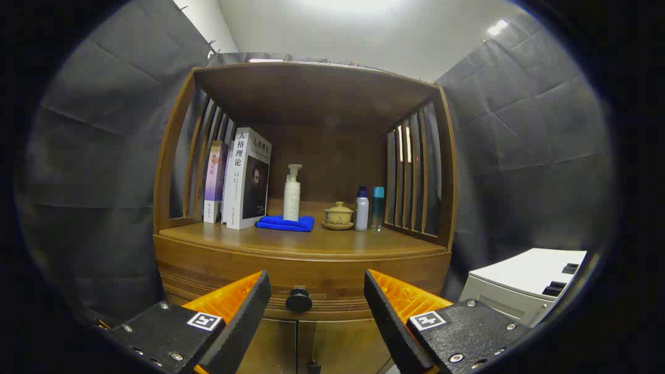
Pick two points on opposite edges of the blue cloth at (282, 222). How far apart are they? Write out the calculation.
Real span ~ 14.4 cm
Edge pixels: (256, 222), (313, 224)
Span in pixels = sqrt((313 - 256)**2 + (224 - 222)**2) = 57 px
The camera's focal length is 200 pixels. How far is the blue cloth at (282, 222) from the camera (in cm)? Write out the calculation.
Depth = focal length * real span / span in pixels = 200 * 14.4 / 57 = 50.5 cm
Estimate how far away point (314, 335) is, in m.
0.24
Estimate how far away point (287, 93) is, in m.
0.44
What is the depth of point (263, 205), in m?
0.56
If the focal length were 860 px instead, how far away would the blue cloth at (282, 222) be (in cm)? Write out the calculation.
Depth = focal length * real span / span in pixels = 860 * 14.4 / 57 = 217.3 cm
